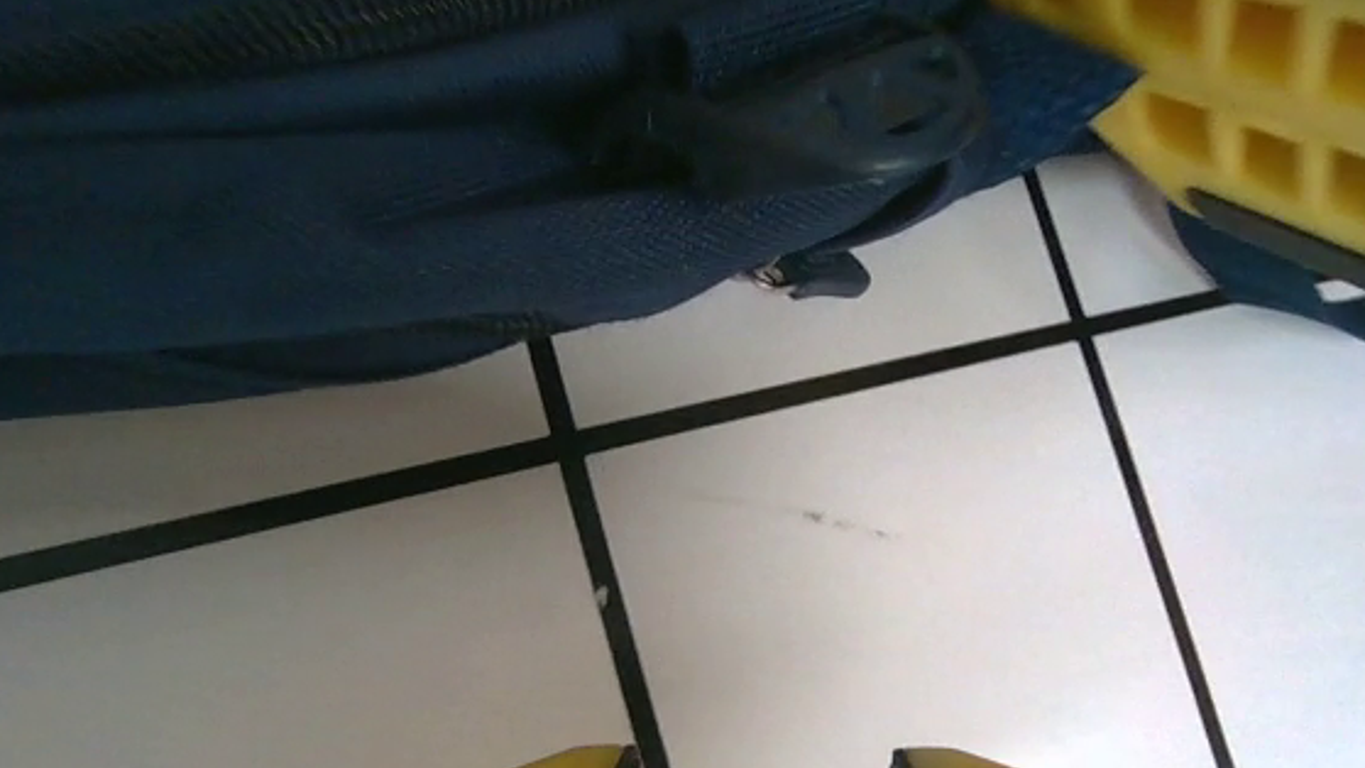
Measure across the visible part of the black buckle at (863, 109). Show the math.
Physical span ≈ 3.1 cm
Endpoints: (679, 160), (976, 79)
Span in pixels = √((976 - 679)² + (160 - 79)²) = 308 px
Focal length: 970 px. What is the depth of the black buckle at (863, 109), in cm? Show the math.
Distance from the camera = focal length · physical span / span in pixels = 970 · 3.1 / 308 = 9.8 cm
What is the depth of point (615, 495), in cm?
14.0
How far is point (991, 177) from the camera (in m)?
0.12
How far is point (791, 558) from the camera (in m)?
0.15
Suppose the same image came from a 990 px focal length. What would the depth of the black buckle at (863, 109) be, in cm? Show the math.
Distance from the camera = focal length · physical span / span in pixels = 990 · 3.1 / 308 = 10.0 cm
